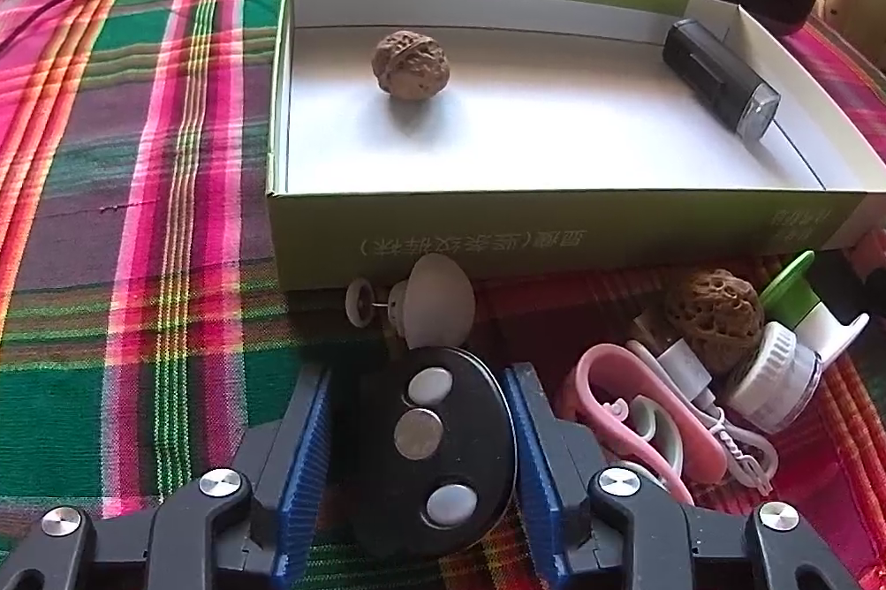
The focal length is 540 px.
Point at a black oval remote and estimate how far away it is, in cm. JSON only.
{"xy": [430, 453], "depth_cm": 9.7}
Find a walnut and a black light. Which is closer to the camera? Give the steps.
Walnut: at (410, 64), depth ≈ 18.4 cm
Black light: at (722, 78), depth ≈ 21.1 cm
Depths: 18.4 < 21.1
Closer to the camera: walnut
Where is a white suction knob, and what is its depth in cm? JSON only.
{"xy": [430, 298], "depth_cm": 12.3}
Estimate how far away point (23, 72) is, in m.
0.20
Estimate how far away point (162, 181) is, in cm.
16.6
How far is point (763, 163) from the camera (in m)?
0.21
